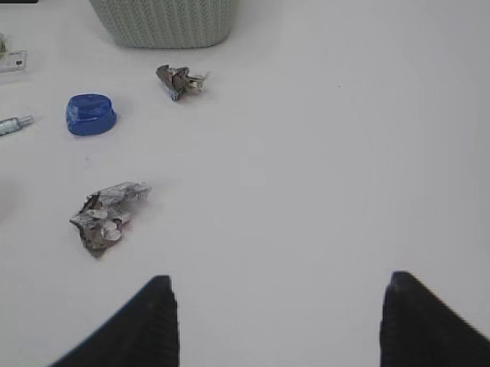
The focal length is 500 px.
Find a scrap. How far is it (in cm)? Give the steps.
Pixel: (107, 219)
Endpoints: (83, 245), (132, 182)
Span in the image = √((132 − 83)² + (245 − 182)²) = 80 px
Physical span ≈ 5.7 cm
Depth = focal length × physical span ÷ span in the image = 500 × 5.7 ÷ 80 = 35.6 cm
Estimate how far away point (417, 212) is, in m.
0.401
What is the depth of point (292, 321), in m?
0.346
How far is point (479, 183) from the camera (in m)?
0.419
